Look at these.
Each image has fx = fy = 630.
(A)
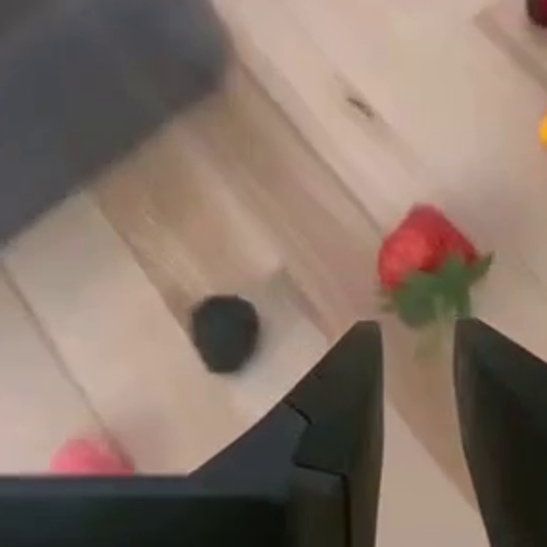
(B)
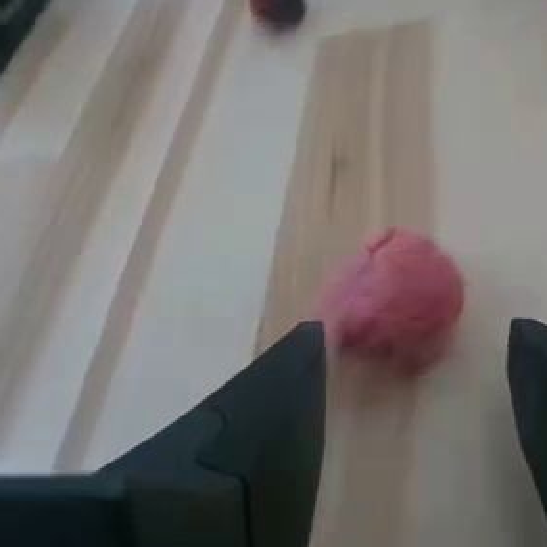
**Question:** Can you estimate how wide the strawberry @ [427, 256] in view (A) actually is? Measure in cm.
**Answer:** 3.7 cm

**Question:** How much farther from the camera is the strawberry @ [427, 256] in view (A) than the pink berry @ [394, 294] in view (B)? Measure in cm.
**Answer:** 7.6 cm

